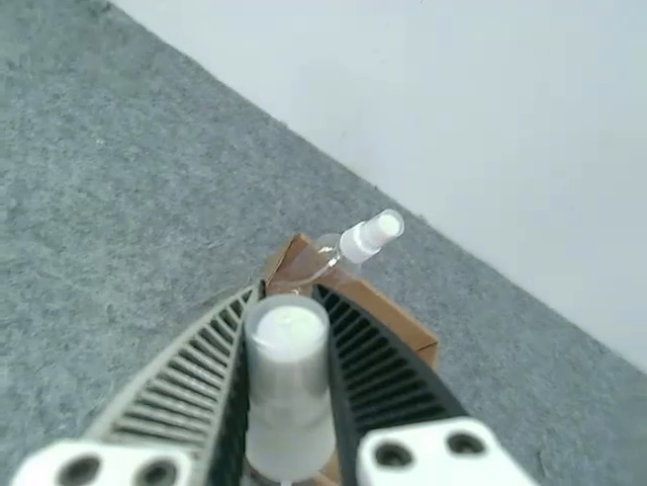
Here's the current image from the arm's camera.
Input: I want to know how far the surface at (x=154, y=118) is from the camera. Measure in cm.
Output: 40.2 centimetres
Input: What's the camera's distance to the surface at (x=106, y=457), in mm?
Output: 70 millimetres
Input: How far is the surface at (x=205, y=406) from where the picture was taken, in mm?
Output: 87 millimetres
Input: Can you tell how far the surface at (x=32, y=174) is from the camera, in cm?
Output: 32.3 centimetres
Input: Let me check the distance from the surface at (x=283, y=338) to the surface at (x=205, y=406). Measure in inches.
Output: 1.1 inches
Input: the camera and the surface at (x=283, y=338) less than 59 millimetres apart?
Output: No
